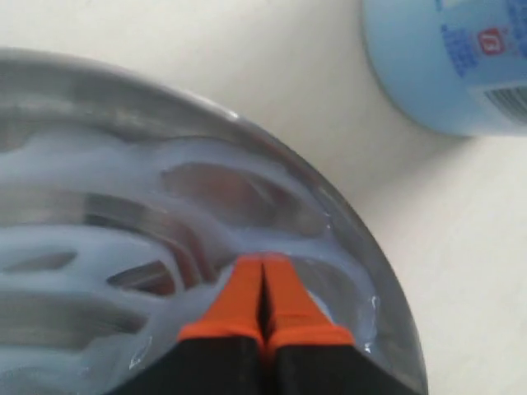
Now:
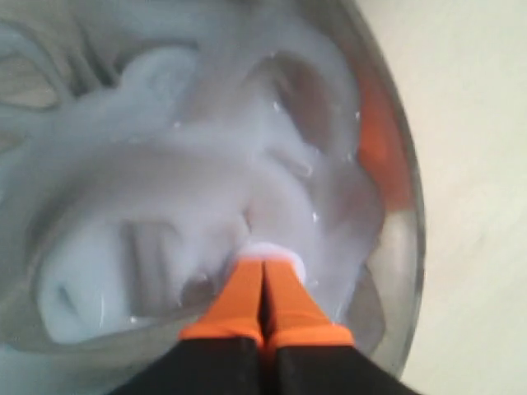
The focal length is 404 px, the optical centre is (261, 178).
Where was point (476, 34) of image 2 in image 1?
[453, 248]
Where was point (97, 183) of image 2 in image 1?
hidden
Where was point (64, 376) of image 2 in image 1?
out of view
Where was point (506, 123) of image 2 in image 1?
[480, 310]
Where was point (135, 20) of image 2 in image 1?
[230, 236]
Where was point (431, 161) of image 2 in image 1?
[426, 339]
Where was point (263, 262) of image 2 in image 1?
moved
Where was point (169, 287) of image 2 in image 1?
out of view
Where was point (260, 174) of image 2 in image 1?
hidden
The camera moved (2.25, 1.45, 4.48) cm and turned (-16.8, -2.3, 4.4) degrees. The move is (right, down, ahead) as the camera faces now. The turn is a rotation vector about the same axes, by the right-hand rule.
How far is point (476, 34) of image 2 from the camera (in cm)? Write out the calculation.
In image 1: (453, 248)
Lens distortion: small
Corrected for the turn = (453, 248) rotated by (16.8, 2.3, -4.4) degrees = (473, 113)
Disparity in y = 113 - 34 = 79 px
Pixels from centre = 113 - 178 = -65 px
Depth = (focal length * move down - pixels from centre * move ahead) / disparity = (404 * 1.45 - (-65) * 4.48) / 79 = (585.8 - (-291.2)) / 79 = 877 / 79 = 11.1 cm
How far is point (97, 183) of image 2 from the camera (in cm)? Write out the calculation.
In image 1: hidden, so can't triangulate
Estimated depth: about 10.0 cm
